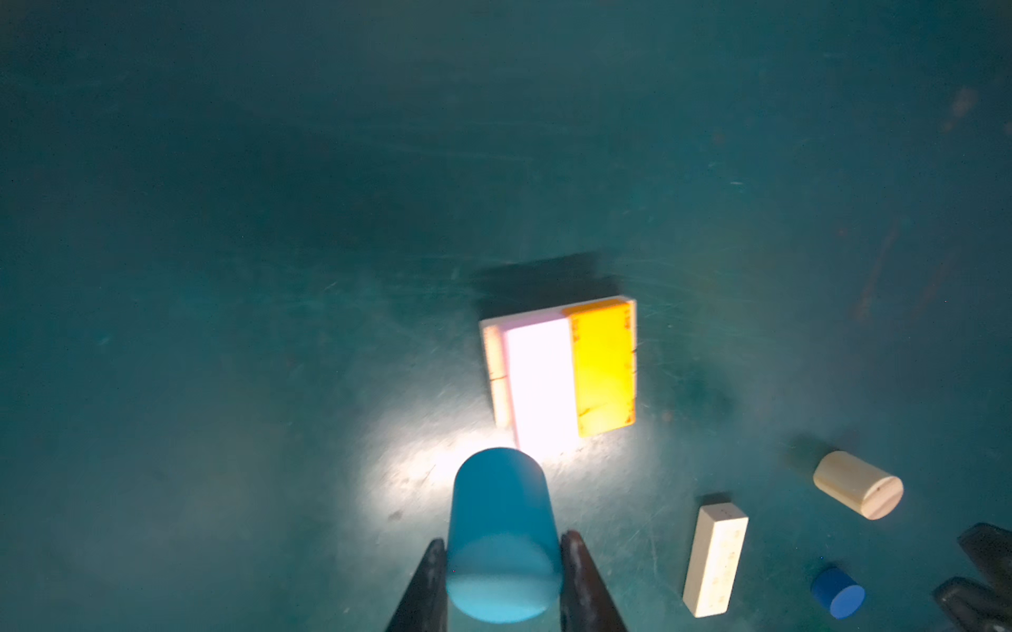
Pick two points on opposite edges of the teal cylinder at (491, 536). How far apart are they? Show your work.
Physical size: about 2.8 cm
Opposite edges: (448, 536), (558, 536)
Size in pixels = 558 - 448 = 110 px
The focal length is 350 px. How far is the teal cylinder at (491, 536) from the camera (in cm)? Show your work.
Distance = focal length * physical size / size in pixels = 350 * 2.8 / 110 = 8.9 cm
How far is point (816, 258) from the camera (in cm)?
20.5
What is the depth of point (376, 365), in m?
0.18
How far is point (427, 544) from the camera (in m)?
0.21
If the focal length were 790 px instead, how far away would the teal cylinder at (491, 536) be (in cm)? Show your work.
Distance = focal length * physical size / size in pixels = 790 * 2.8 / 110 = 20.1 cm
